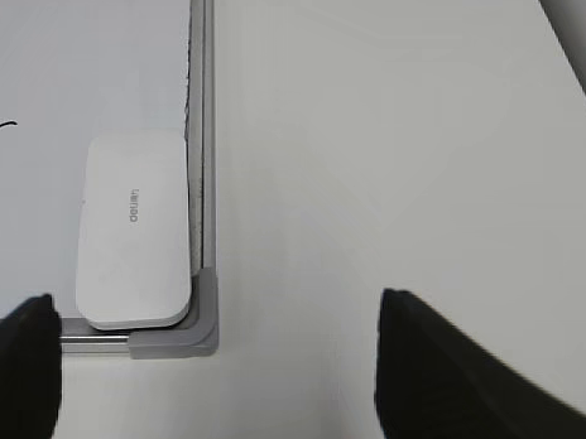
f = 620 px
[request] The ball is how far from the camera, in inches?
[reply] I don't see any ball in this image.
[request] Follow the gripper's pointing line: does it get within 2 inches of the eraser located at column 134, row 230?
[reply] No.
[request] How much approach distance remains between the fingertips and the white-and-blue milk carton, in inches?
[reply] I can't spot any white-and-blue milk carton.
